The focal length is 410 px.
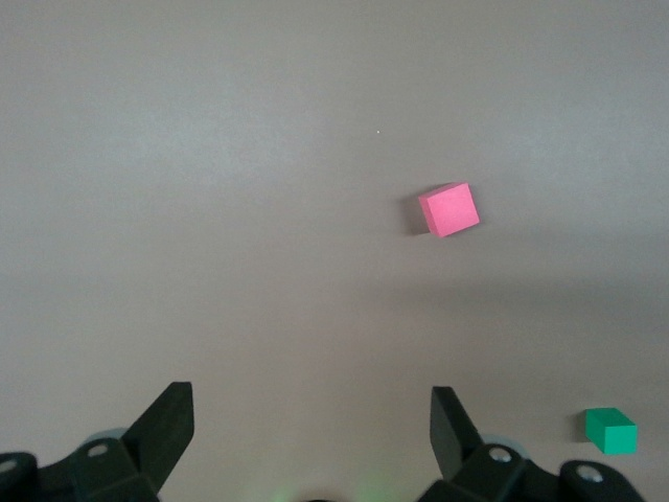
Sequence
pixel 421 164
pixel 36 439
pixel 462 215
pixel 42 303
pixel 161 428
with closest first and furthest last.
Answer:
pixel 161 428 < pixel 462 215 < pixel 421 164 < pixel 42 303 < pixel 36 439

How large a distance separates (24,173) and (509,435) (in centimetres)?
88.7

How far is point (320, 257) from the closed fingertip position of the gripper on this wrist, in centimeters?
47.2

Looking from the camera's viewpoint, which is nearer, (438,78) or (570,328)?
(438,78)

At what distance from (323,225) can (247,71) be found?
0.249 metres

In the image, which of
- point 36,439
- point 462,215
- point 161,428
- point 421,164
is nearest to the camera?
point 161,428

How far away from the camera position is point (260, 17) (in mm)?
570

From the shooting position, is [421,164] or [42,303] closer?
[421,164]

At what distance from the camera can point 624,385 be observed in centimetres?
66.9

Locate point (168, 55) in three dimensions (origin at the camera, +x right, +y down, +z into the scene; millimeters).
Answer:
(-244, -288, 580)

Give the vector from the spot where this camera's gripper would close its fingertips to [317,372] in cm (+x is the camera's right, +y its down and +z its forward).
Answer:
(-2.4, 13.1, 50.4)

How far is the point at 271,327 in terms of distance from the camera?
65.4 cm

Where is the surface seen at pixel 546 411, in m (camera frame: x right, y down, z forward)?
(0.352, 0.263, 0.678)

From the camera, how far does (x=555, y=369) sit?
0.664 metres

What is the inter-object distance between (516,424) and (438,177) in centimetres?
43.8

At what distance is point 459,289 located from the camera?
0.641 meters

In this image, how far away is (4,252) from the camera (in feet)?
2.079

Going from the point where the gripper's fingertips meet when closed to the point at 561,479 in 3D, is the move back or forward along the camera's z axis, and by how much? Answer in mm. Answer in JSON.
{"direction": "back", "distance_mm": 66}

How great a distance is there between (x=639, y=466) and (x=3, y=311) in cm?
109.9

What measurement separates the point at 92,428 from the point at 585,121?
0.935m

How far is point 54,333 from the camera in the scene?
0.658 meters

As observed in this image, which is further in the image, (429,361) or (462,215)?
(429,361)

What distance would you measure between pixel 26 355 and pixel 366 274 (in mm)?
577

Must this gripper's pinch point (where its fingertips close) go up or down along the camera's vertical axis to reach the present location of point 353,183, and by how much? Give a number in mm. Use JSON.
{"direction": "up", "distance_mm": 171}

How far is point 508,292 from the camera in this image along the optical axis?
641 mm

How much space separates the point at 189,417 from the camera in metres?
0.154

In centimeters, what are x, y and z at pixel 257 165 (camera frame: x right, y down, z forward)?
(-12.0, -13.5, 60.8)
